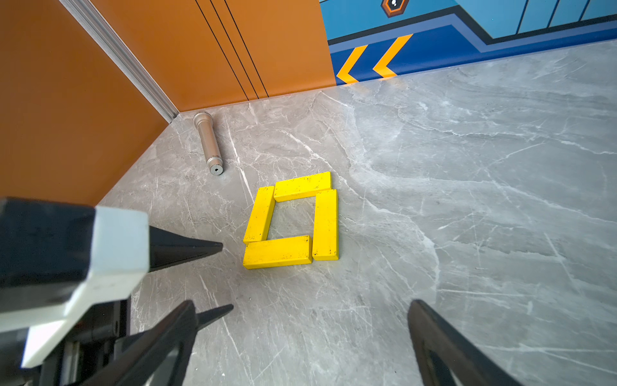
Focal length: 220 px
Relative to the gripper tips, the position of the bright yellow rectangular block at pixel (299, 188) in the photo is higher.
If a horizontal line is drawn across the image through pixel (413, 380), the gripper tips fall above it.
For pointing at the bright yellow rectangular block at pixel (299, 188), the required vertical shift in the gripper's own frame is down.
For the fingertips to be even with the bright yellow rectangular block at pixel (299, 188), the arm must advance 23.1 cm.
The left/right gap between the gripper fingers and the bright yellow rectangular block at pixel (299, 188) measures 0.7 cm to the left.
